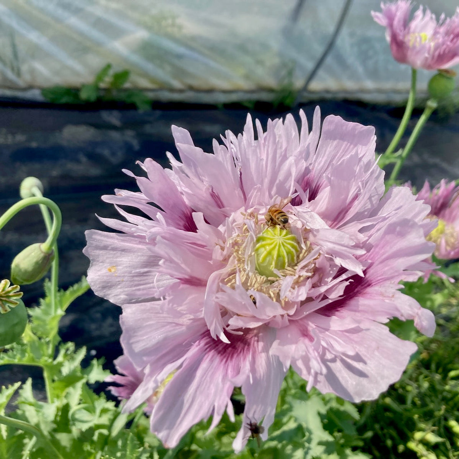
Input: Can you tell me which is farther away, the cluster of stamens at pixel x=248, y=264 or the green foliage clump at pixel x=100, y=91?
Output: The green foliage clump
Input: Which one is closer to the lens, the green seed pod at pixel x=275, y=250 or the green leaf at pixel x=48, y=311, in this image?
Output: The green seed pod
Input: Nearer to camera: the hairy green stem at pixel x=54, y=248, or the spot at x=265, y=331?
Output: The spot at x=265, y=331
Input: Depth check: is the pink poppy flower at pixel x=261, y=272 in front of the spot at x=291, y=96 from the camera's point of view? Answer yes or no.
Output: Yes
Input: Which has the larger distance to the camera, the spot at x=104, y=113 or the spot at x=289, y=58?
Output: The spot at x=289, y=58
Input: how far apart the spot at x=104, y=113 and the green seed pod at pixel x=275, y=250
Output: 73.1 centimeters
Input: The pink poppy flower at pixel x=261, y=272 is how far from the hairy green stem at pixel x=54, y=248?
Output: 11.0 centimeters
